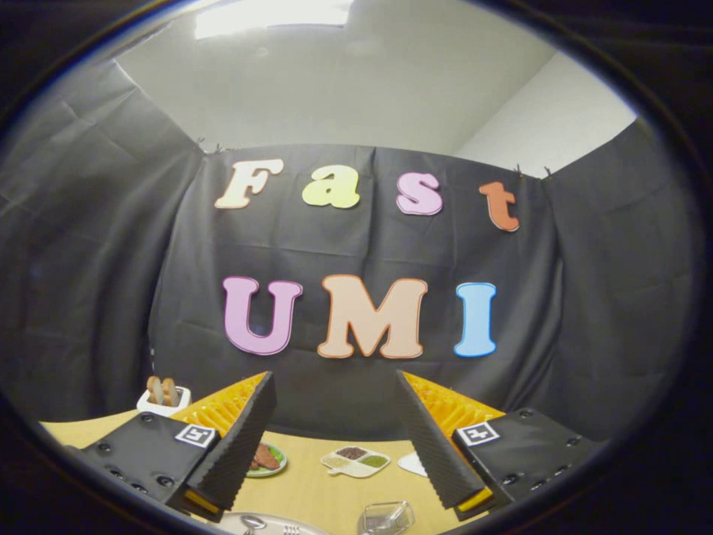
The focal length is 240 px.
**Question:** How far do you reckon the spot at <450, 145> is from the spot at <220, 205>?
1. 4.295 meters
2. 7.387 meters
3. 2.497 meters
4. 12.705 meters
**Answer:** 3

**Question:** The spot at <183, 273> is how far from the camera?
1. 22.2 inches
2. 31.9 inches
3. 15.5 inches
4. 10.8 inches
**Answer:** 2

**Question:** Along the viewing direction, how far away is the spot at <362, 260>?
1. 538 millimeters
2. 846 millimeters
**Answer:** 2

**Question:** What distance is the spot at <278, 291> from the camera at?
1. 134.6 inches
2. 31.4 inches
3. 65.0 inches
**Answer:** 2

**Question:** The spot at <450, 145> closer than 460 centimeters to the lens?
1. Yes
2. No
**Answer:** 1

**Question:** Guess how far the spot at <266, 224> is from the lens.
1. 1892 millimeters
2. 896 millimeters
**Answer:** 2

